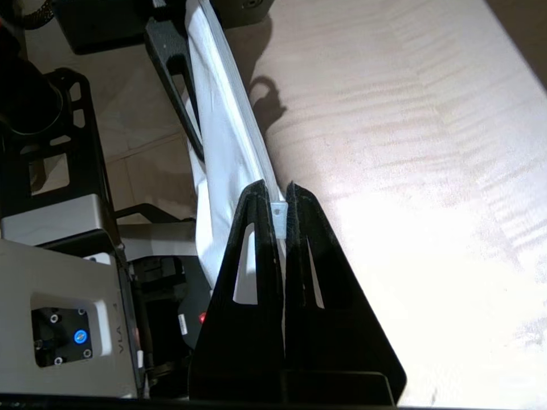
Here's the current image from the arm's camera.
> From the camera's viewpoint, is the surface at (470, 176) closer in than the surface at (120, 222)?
yes
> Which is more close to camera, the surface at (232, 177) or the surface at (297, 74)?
the surface at (232, 177)
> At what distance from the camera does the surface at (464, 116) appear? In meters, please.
0.298 meters
